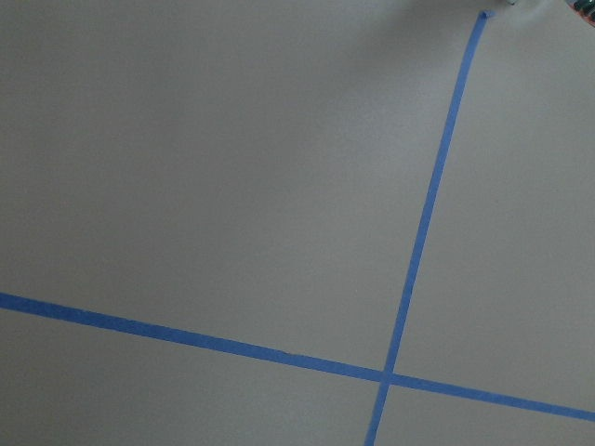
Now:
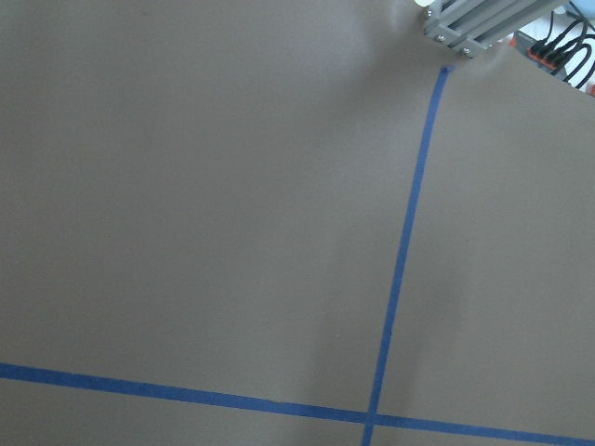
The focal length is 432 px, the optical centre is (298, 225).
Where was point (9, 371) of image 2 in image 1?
[19, 304]
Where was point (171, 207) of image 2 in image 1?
[188, 145]
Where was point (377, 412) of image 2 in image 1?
[394, 371]
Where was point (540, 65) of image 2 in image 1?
[585, 20]
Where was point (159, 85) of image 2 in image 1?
[179, 15]
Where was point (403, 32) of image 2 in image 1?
out of view
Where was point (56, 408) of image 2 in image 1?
[65, 344]
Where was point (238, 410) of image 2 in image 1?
[251, 359]
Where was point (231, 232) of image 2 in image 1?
[250, 176]
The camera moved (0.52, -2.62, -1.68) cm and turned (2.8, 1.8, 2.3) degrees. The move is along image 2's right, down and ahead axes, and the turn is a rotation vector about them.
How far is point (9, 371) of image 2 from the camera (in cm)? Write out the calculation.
Match in image 1: (19, 304)
Lens distortion: small
Without the rotation = (19, 304) rotated by (-2.8, -1.8, -2.3) degrees = (0, 340)
Shift in y = 340 - 371 = -31 px
Pixels from centre = 340 - 225 = 115 px
Depth = (focal length * move down - pixels from centre * move ahead) / shift = (432 * (-2.62) - 115 * (-1.68)) / (-31) = (-1131.84 - (-193.2)) / (-31) = -938.64 / (-31) = 30.3 cm
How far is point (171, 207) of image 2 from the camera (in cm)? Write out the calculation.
Match in image 1: (188, 145)
Lens distortion: small
Without the rotation = (188, 145) rotated by (-2.8, -1.8, -2.3) degrees = (172, 171)
Shift in y = 171 - 207 = -36 px
Pixels from centre = 171 - 225 = -54 px
Depth = (focal length * move down - pixels from centre * move ahead) / shift = (432 * (-2.62) - (-54) * (-1.68)) / (-36) = (-1131.84 - 90.72) / (-36) = -1222.56 / (-36) = 34.0 cm
